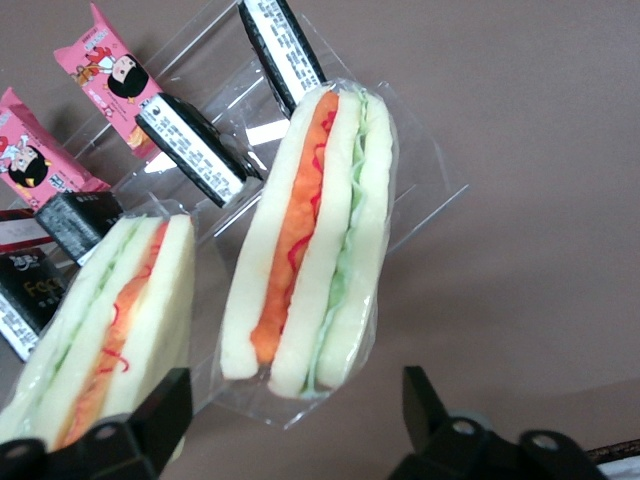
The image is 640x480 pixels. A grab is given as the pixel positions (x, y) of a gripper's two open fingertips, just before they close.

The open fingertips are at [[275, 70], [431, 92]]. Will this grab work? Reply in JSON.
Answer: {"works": false, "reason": "slips"}

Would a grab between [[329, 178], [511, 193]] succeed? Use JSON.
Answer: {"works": false, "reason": "finger_hits_object"}

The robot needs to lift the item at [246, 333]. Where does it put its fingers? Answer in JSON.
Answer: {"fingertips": [[224, 222], [418, 236]]}

